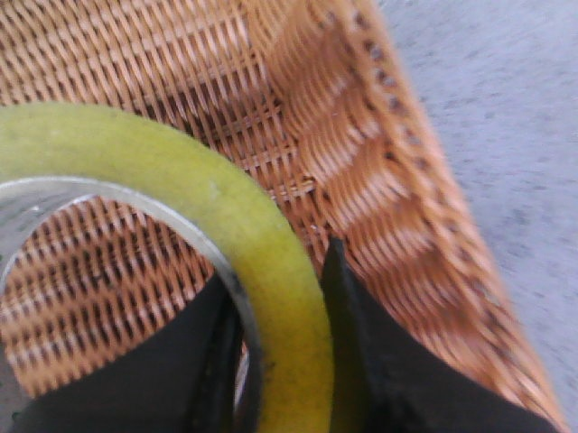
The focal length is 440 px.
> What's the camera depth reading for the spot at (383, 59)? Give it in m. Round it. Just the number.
0.15
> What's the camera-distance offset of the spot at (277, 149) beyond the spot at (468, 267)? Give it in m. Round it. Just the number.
0.06
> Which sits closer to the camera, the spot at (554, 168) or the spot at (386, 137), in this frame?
spot at (386, 137)
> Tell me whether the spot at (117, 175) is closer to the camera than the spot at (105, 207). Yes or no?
yes
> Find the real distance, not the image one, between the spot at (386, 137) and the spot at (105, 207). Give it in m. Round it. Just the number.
0.13
